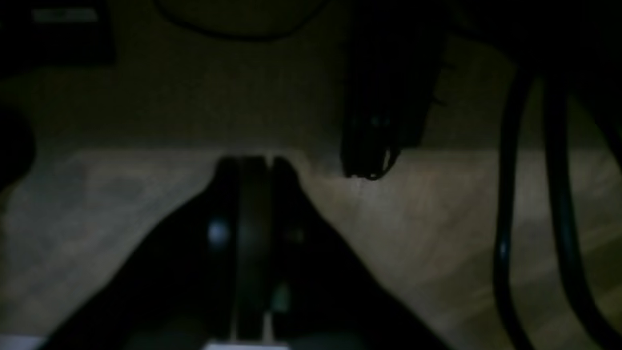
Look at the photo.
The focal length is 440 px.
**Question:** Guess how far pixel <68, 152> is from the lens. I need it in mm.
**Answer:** The camera is 783 mm from pixel <68, 152>.

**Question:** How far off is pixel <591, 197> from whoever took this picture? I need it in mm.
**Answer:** About 939 mm.

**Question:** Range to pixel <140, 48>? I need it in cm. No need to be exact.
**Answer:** That's 68 cm.

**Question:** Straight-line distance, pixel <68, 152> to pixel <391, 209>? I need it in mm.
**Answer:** That's roughly 641 mm.

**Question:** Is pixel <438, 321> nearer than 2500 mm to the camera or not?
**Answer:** yes

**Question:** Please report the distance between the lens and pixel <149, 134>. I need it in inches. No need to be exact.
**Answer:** The camera is 30 in from pixel <149, 134>.

